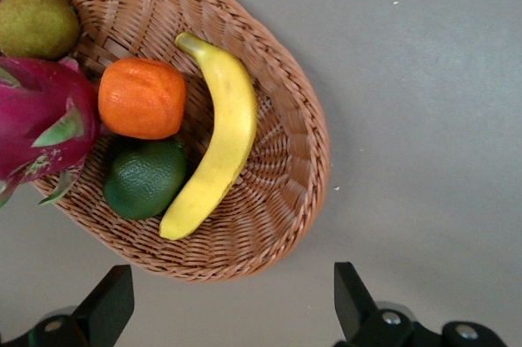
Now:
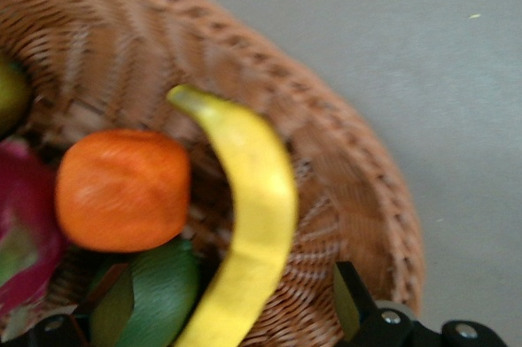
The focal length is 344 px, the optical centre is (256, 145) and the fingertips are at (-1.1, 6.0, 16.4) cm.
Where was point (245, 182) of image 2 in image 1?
[221, 102]
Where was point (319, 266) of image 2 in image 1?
[271, 174]
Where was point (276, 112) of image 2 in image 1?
[247, 58]
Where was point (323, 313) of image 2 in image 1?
[271, 206]
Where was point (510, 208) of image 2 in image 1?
[409, 144]
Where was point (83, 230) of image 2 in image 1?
[113, 118]
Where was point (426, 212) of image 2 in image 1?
[352, 142]
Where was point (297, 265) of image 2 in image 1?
[256, 171]
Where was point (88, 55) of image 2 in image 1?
[121, 6]
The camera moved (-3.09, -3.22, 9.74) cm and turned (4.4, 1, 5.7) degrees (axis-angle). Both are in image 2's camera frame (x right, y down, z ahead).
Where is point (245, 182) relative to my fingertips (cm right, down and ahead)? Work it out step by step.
Same point in image 1: (221, 102)
Lens distortion: small
Corrected for the turn = (221, 102) rotated by (-4.4, -1, -5.7) degrees = (212, 132)
Shift in y = 132 - 182 = -50 px
Pixels from centre = 132 - 145 = -13 px
Depth = (focal length * move down - pixels from centre * move ahead) / shift = (344 * (-3.22) - (-13) * 9.74) / (-50) = (-1107.68 - (-126.62)) / (-50) = -981.06 / (-50) = 19.6 cm
Right of the camera = (x - centre x) * depth / focal length = (245 - 256) * 19.6 / 344 = -0.6 cm
Down from the camera = (y - centre y) * depth / focal length = (182 - 145) * 19.6 / 344 = 2.1 cm
From the fingertips = (right, down, depth) - fingertips = (-0.6, 2.1, 19.6) - (-1.1, 6.0, 16.4) = (0.5, -3.9, 3.2) cm
Would closing now pinch that exact spot? no
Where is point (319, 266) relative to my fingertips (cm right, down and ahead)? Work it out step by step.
Same point in image 1: (271, 174)
Lens distortion: small
Corrected for the turn = (271, 174) rotated by (-4.4, -1, -5.7) degrees = (269, 199)
Shift in y = 199 - 266 = -67 px
Pixels from centre = 199 - 145 = 54 px
Depth = (focal length * move down - pixels from centre * move ahead) / shift = (344 * (-3.22) - 54 * 9.74) / (-67) = (-1107.68 - 525.96) / (-67) = -1633.64 / (-67) = 24.4 cm
Right of the camera = (x - centre x) * depth / focal length = (319 - 256) * 24.4 / 344 = 4.5 cm
Down from the camera = (y - centre y) * depth / focal length = (266 - 145) * 24.4 / 344 = 8.6 cm
From the fingertips = (right, down, depth) - fingertips = (4.5, 8.6, 24.4) - (-1.1, 6.0, 16.4) = (5.6, 2.6, 8.0) cm
Would closing now pinch that exact spot? no
